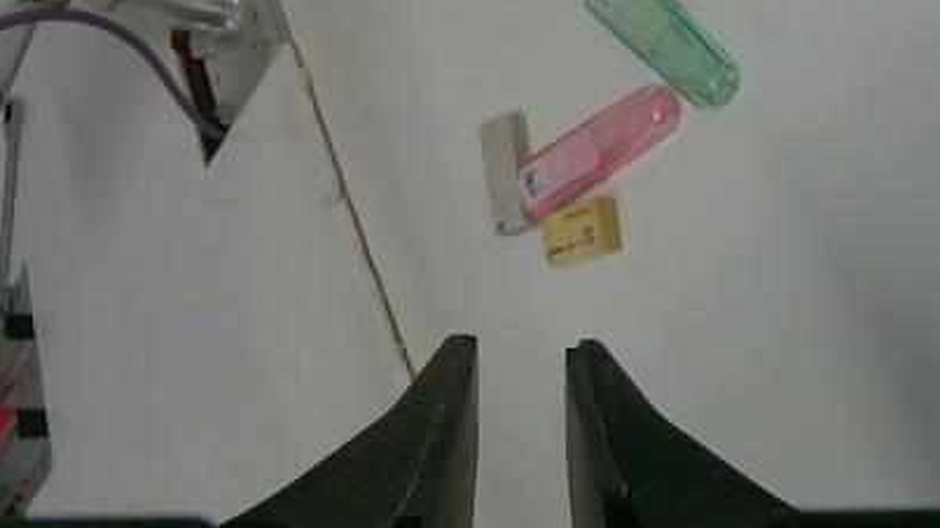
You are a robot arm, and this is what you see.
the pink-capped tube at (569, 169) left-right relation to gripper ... right
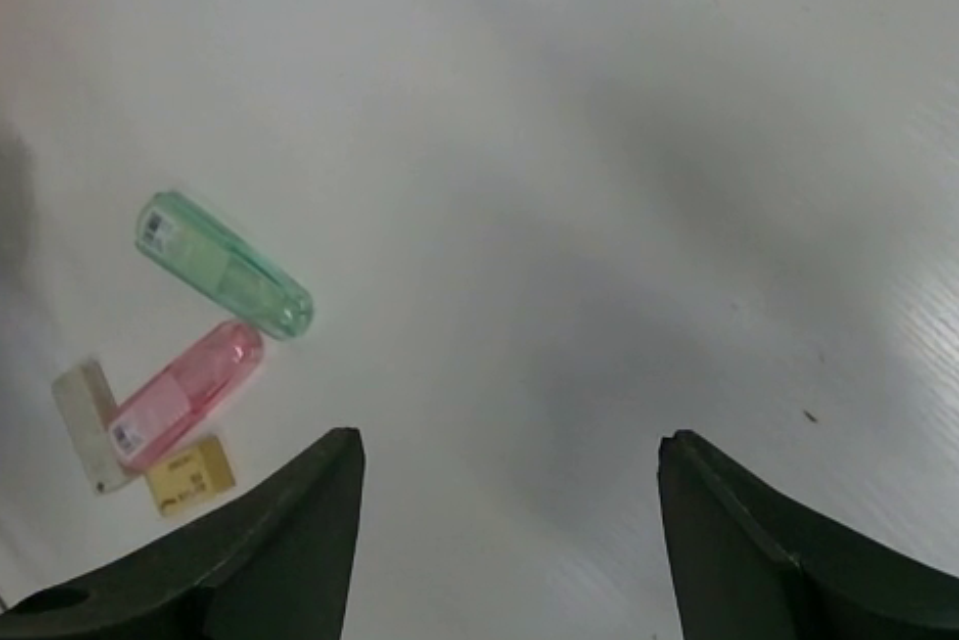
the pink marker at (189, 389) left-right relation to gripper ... left
